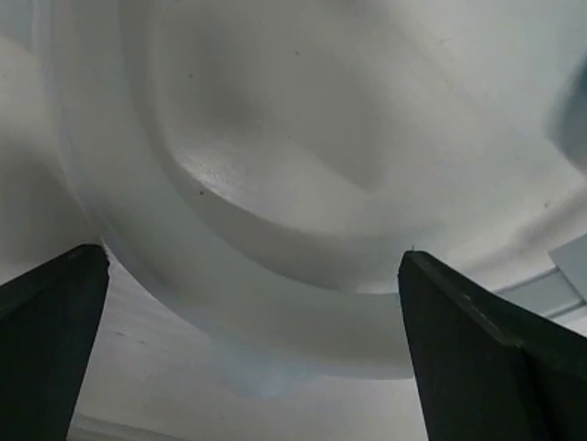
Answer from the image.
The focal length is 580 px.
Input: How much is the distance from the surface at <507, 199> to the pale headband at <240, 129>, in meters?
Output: 0.092 meters
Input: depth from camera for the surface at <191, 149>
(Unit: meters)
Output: 0.140 meters
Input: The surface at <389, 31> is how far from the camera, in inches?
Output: 5.5 inches
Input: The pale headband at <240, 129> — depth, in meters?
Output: 0.141 meters
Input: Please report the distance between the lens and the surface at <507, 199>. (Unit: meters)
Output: 0.185 meters
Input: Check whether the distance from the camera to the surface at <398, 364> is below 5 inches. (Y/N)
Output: N
